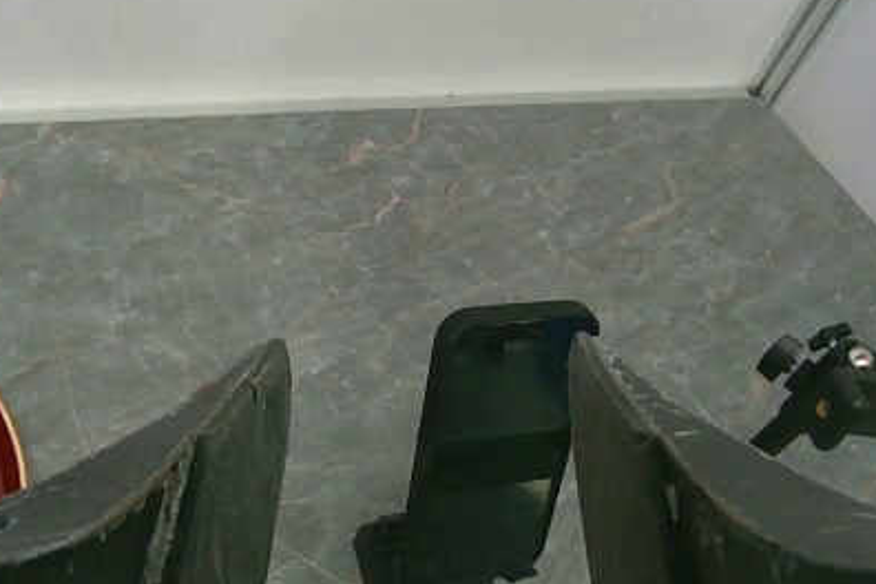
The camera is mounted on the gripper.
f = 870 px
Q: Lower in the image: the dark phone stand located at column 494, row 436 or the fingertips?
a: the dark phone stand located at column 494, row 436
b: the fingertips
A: a
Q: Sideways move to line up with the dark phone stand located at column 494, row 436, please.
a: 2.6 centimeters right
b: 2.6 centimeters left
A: a
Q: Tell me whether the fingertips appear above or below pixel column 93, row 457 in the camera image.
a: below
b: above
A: b
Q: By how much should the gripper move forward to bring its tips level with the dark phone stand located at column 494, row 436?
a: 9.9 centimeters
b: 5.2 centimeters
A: a
